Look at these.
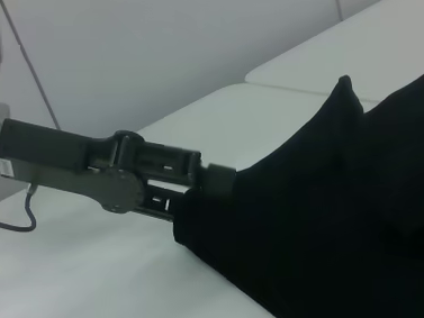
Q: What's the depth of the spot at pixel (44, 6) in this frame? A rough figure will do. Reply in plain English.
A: Seen from the camera, the spot at pixel (44, 6) lies at a depth of 74 cm.
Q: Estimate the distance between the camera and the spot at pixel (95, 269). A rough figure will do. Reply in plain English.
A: Seen from the camera, the spot at pixel (95, 269) lies at a depth of 51 cm.
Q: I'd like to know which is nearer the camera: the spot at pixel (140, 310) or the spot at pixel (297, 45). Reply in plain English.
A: Measured from the camera, the closer of the spot at pixel (140, 310) and the spot at pixel (297, 45) is the spot at pixel (140, 310).
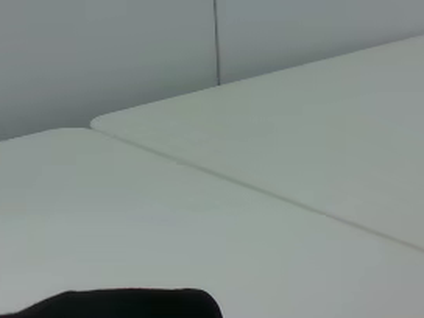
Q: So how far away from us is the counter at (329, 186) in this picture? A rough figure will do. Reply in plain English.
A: By my estimate, the counter at (329, 186) is 66 cm from the camera.
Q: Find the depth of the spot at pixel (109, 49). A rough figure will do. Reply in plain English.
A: The camera is separated from the spot at pixel (109, 49) by 90 cm.
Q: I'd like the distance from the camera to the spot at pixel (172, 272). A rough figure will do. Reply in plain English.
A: Seen from the camera, the spot at pixel (172, 272) lies at a depth of 54 cm.
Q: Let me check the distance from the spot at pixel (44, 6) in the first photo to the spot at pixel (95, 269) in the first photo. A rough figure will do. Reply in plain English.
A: In the real scene, the spot at pixel (44, 6) in the first photo and the spot at pixel (95, 269) in the first photo are separated by 35 cm, point to point.
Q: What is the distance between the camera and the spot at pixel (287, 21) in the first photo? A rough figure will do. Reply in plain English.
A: The depth of the spot at pixel (287, 21) in the first photo is 88 cm.
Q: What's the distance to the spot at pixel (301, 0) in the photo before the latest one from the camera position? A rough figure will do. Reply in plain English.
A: The estimated depth of the spot at pixel (301, 0) in the photo before the latest one from the camera is 88 cm.
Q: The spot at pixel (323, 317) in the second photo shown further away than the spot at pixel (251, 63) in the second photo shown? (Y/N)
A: N.
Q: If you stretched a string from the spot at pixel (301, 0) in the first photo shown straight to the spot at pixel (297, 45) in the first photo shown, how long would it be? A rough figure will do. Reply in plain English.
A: Going straight from the spot at pixel (301, 0) in the first photo shown to the spot at pixel (297, 45) in the first photo shown covers 6 cm.
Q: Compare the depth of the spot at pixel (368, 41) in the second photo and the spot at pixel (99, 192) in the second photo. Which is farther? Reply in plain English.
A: Checking the spot at pixel (368, 41) in the second photo against the spot at pixel (99, 192) in the second photo, the farther from the camera turns out to be the spot at pixel (368, 41) in the second photo.
